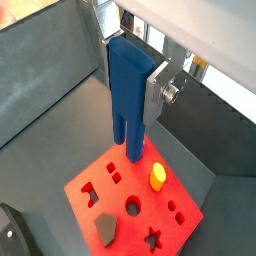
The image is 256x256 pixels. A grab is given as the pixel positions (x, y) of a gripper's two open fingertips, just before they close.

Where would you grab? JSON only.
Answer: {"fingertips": [[151, 167], [161, 192]]}

